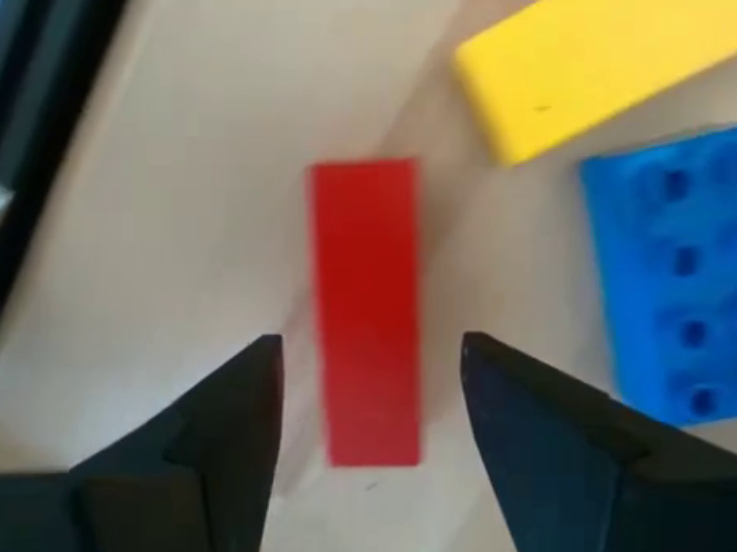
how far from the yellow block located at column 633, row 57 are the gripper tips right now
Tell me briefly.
Estimated at 78 millimeters.

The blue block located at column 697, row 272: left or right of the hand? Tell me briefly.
right

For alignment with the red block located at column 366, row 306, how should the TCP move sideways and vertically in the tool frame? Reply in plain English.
Needs 1 millimeter left and 7 millimeters up to point at the red block located at column 366, row 306.

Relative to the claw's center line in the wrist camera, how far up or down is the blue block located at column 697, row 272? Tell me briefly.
A correction of 17 millimeters up.

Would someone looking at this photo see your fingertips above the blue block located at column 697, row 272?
No.

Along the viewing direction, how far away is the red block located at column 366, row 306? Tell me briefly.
Roughly 117 millimeters.

